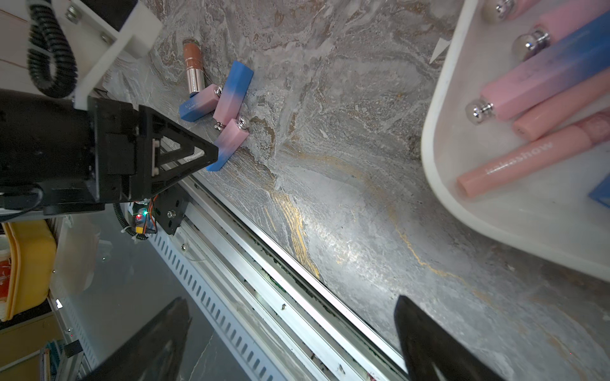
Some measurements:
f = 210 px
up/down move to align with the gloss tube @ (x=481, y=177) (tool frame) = 3 centimetres up
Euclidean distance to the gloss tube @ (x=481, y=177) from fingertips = 15 centimetres
